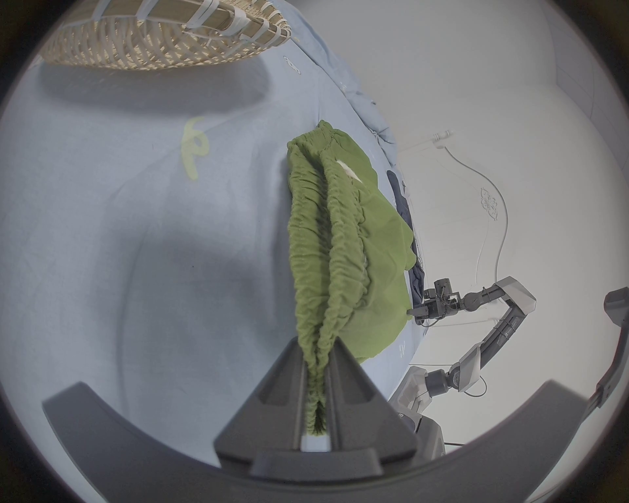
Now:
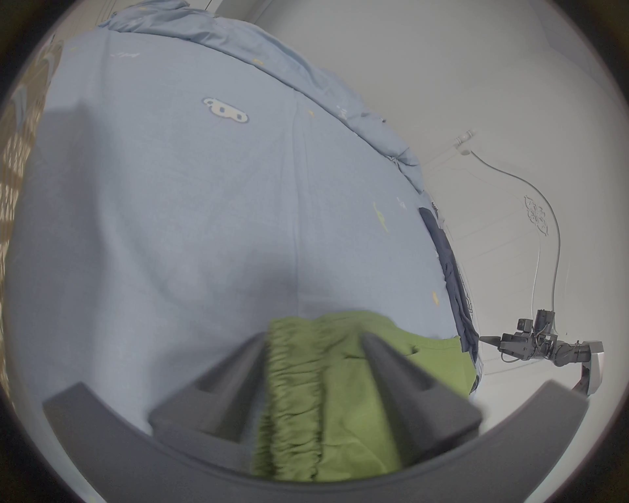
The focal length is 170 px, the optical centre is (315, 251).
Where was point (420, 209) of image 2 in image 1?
[387, 172]
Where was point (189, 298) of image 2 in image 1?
[291, 105]
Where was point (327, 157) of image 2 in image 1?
[330, 104]
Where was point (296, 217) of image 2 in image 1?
[317, 112]
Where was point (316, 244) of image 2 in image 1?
hidden
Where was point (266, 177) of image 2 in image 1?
[308, 95]
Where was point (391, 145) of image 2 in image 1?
[374, 121]
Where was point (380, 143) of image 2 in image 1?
[366, 116]
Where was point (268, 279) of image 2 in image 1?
[309, 118]
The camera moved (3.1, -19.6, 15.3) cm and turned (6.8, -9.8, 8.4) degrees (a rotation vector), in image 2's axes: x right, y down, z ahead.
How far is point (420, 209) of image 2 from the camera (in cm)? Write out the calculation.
Match in image 1: (387, 172)
Lens distortion: too large to triangulate
Depth: about 54.6 cm
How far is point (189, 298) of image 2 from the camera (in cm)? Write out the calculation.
Match in image 1: (291, 105)
Lens distortion: too large to triangulate
Depth: about 6.5 cm
